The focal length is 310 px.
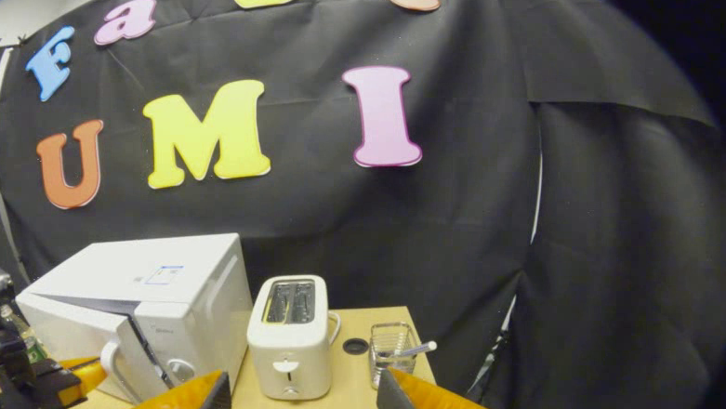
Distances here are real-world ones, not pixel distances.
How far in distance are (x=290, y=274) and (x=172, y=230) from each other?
37.2cm

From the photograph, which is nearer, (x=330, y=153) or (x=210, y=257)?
(x=210, y=257)

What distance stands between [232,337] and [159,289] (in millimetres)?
182

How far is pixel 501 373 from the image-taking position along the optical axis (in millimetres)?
930

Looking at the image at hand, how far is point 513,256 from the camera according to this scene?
855 mm

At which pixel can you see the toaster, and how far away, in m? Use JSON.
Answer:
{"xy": [290, 337], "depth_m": 0.370}

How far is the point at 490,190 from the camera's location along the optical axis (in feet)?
2.625

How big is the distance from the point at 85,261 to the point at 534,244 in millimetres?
1194

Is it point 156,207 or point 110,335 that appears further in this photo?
point 156,207

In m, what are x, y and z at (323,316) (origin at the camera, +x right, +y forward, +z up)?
(-0.058, 0.428, -0.196)

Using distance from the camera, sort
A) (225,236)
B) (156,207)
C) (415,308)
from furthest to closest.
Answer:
(415,308) > (156,207) > (225,236)

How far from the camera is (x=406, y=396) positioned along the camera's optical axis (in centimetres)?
10.0

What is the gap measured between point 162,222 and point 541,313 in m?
1.190

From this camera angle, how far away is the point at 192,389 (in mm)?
92

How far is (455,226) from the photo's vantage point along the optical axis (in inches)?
31.74

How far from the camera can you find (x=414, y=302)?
2.730 ft

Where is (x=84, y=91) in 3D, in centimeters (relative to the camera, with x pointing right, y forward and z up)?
(-82.2, 57.4, 49.6)

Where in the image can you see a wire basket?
(392, 351)

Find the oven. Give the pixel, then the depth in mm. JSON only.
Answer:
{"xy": [150, 310], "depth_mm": 281}

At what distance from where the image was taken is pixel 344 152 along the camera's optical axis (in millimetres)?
738

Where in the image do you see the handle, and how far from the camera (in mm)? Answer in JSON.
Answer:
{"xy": [110, 364], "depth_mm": 206}
